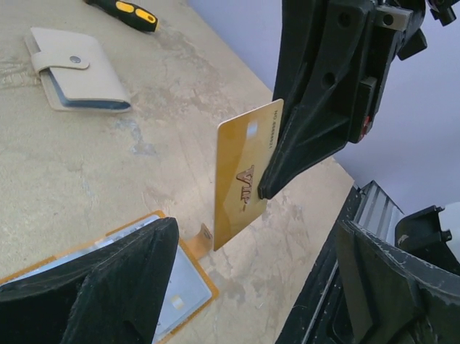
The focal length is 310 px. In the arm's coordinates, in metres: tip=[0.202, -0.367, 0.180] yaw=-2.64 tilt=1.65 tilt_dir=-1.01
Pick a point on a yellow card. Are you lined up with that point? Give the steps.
Yellow card: pixel (247, 141)
Where the gripper would land if lowered straight down: (137, 335)
Gap right in the picture ≈ -0.017 m (as if seen from straight overhead; perspective puts the point's pixel right of the landing spot)
Gap up in the picture ≈ 0.036 m
Picture right, in the arm's axes = (cos(yaw), sin(yaw)) = (cos(-2.64), sin(-2.64)) = (-0.877, -0.481)
Picture up, in the arm's axes = (-sin(yaw), cos(yaw)) = (0.481, -0.877)
Move = gap right * picture right + gap up * picture up = -0.017 * (-0.877, -0.481) + 0.036 * (0.481, -0.877) = (0.032, -0.023) m
Target = tip + move = (0.202, -0.367) + (0.032, -0.023) = (0.234, -0.390) m
Length of the move = sqrt(0.032^2 + (-0.023)^2) = 0.039 m
Lined up (within 0.02 m)? 0.039 >= 0.02, so no
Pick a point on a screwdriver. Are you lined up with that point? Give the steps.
Screwdriver: pixel (135, 17)
Where the gripper would land if lowered straight down: (137, 335)
Gap right in the picture ≈ -0.147 m
Gap up in the picture ≈ 0.399 m
Picture right, in the arm's axes = (cos(yaw), sin(yaw)) = (cos(-2.64), sin(-2.64)) = (-0.877, -0.481)
Picture up, in the arm's axes = (-sin(yaw), cos(yaw)) = (0.481, -0.877)
Move = gap right * picture right + gap up * picture up = -0.147 * (-0.877, -0.481) + 0.399 * (0.481, -0.877) = (0.321, -0.279) m
Target = tip + move = (0.202, -0.367) + (0.321, -0.279) = (0.523, -0.646) m
Length of the move = sqrt(0.321^2 + (-0.279)^2) = 0.425 m
Lined up (within 0.02 m)? 0.425 >= 0.02, so no
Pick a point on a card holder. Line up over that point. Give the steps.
Card holder: pixel (82, 86)
Where the gripper would land if lowered straight down: (137, 335)
Gap right in the picture ≈ -0.136 m
Gap up in the picture ≈ 0.203 m
Picture right, in the arm's axes = (cos(yaw), sin(yaw)) = (cos(-2.64), sin(-2.64)) = (-0.877, -0.481)
Picture up, in the arm's axes = (-sin(yaw), cos(yaw)) = (0.481, -0.877)
Move = gap right * picture right + gap up * picture up = -0.136 * (-0.877, -0.481) + 0.203 * (0.481, -0.877) = (0.217, -0.113) m
Target = tip + move = (0.202, -0.367) + (0.217, -0.113) = (0.419, -0.480) m
Length of the move = sqrt(0.217^2 + (-0.113)^2) = 0.245 m
Lined up to begin with (within 0.02 m)? 0.245 >= 0.02, so no
